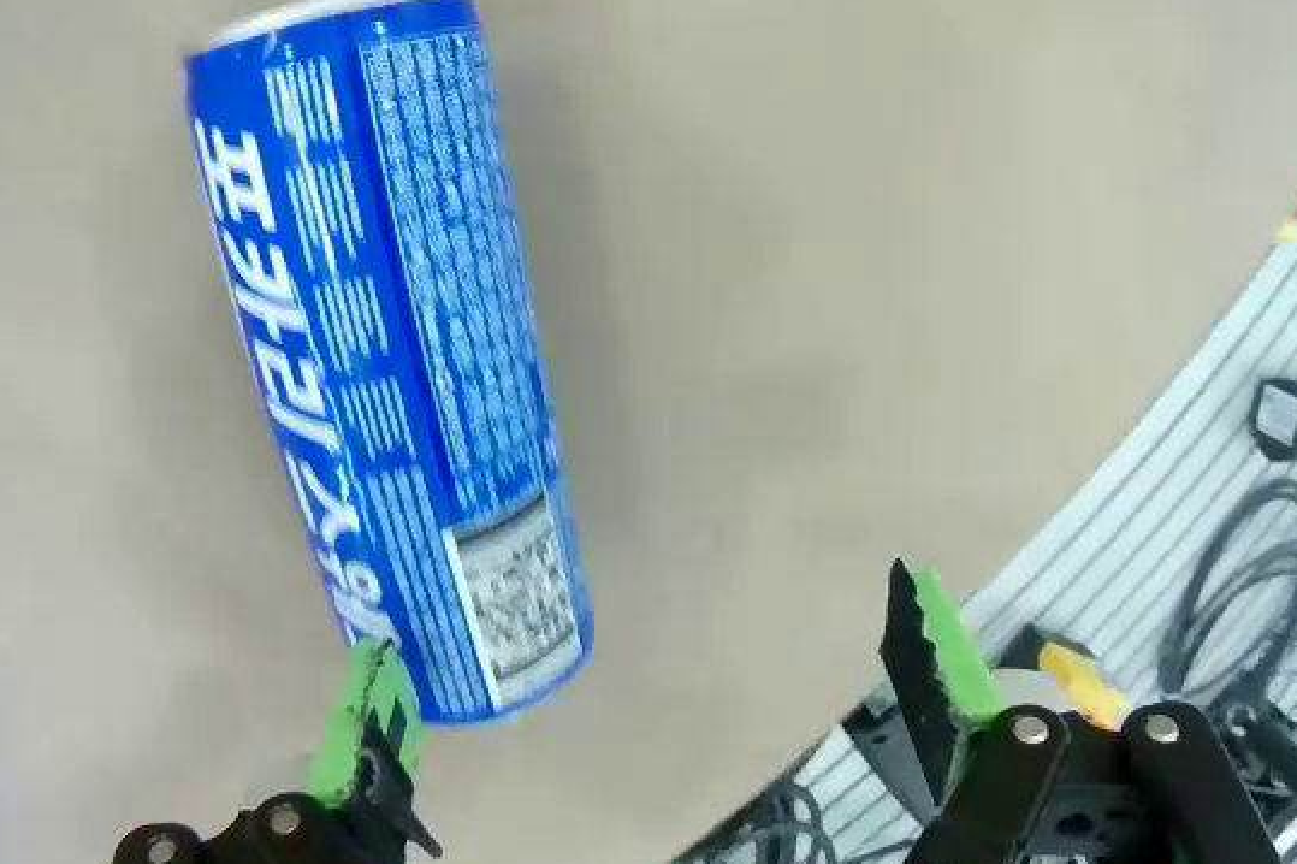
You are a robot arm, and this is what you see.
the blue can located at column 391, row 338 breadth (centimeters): 4.9
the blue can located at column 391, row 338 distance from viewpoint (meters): 0.132
